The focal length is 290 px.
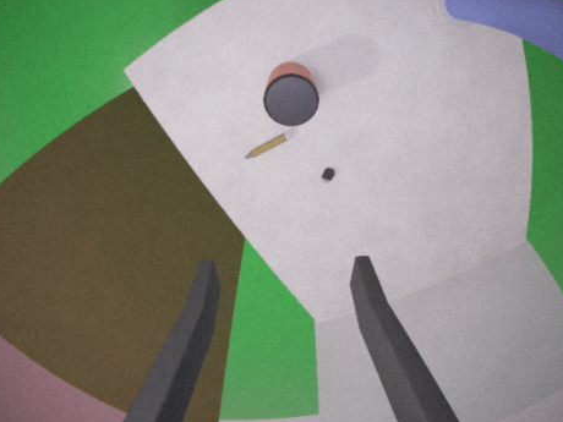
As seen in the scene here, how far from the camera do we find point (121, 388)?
1.780 ft

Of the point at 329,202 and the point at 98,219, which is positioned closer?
the point at 329,202

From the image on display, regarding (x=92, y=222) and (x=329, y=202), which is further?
(x=92, y=222)

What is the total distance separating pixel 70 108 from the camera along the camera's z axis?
1.061 meters

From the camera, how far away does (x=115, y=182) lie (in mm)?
785

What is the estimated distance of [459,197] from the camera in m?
0.582

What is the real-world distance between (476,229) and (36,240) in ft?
3.442

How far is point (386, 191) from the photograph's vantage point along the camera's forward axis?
0.576 m

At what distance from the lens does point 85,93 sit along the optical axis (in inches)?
40.30

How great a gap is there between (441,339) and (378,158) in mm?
511

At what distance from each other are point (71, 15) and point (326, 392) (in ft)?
5.358

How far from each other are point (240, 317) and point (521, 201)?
6.059ft

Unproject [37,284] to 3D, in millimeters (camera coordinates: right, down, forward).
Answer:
(-511, 165, 457)

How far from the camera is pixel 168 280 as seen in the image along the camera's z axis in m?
0.859

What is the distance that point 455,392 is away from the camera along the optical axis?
52.4 centimetres

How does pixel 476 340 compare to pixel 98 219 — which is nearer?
pixel 476 340

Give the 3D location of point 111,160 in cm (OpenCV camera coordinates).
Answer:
(-52.3, -14.8, 79.4)
